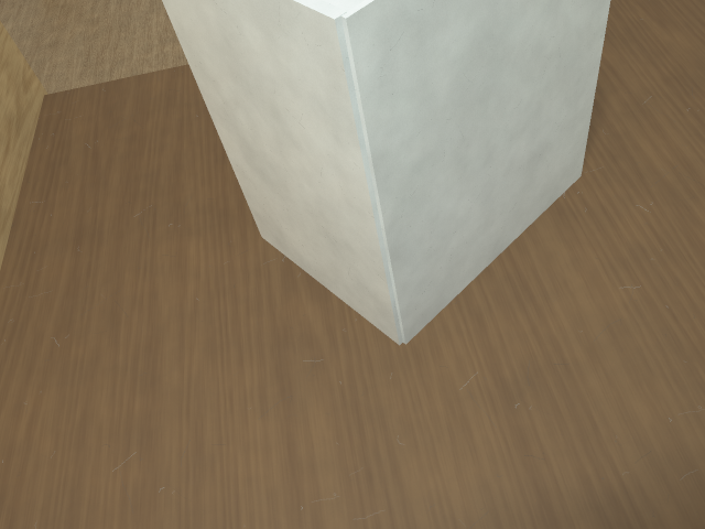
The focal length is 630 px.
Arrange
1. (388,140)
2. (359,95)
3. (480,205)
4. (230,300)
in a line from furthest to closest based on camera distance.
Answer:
(230,300) → (480,205) → (388,140) → (359,95)

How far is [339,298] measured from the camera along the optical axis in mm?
588

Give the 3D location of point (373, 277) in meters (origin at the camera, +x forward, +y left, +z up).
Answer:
(0.489, -0.017, -0.010)

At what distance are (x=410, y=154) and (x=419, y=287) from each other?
0.137 m

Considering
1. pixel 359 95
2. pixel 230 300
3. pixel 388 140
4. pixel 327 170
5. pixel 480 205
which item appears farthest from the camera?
pixel 230 300

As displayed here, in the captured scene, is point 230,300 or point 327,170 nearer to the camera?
point 327,170

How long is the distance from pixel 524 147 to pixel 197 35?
0.869 feet

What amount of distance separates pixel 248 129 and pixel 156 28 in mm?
1922

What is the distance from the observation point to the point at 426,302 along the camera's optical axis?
1.750 feet

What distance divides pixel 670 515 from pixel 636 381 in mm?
103

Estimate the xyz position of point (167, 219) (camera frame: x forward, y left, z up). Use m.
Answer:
(0.690, 0.197, 0.048)

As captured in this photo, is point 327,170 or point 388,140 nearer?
point 388,140

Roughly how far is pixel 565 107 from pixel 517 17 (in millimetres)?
143

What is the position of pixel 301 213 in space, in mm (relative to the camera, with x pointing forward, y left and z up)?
(519, 41, 42)

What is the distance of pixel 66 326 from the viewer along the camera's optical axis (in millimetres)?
621

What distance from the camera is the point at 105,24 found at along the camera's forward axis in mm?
2249

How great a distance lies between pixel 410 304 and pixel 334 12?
261 mm

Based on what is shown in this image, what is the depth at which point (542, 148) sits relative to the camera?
0.537 meters

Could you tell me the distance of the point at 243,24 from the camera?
1.259ft

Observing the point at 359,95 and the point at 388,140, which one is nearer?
the point at 359,95

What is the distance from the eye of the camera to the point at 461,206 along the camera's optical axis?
48.8 centimetres

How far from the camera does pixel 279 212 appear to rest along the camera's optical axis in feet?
1.837

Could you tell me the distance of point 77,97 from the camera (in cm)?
86.2
